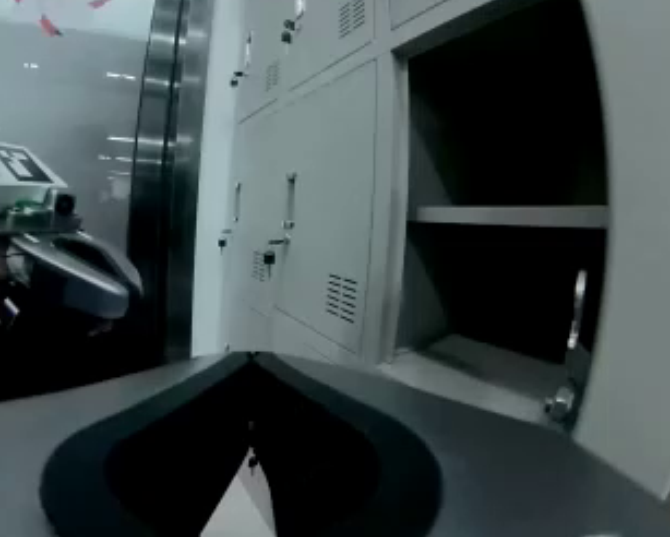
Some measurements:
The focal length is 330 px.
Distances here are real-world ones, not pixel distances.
Straight-line distance, point x=243, y=110 to point x=230, y=162: 158 mm.
Straight-line distance, point x=217, y=267 to point x=376, y=164: 625 mm.
Straight-line distance, point x=55, y=70 to point x=422, y=245: 1161 mm.
Looking through the camera, point x=243, y=110 is about 805 mm away.
In this photo, of point x=217, y=267 and point x=422, y=245, the one closer to the camera is point x=422, y=245.
Relative to the camera, point x=230, y=162 sits at a depth of 877 mm.
The image puts point x=376, y=164 at a depth of 445 mm.
